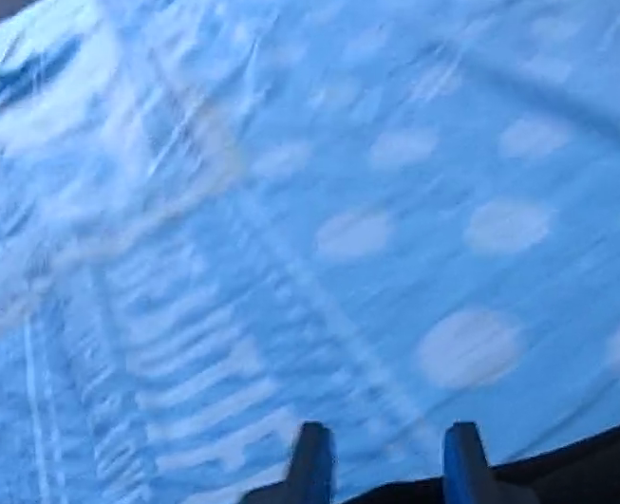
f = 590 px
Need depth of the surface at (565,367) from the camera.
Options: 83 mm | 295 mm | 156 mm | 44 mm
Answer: 156 mm
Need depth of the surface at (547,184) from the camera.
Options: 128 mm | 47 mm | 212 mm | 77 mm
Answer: 212 mm
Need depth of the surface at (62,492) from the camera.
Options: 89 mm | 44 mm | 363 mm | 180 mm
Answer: 180 mm
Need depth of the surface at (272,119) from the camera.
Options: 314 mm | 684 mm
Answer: 314 mm
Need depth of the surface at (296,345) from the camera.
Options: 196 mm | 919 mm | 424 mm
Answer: 196 mm
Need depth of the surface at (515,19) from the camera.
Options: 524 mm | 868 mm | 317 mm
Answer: 317 mm
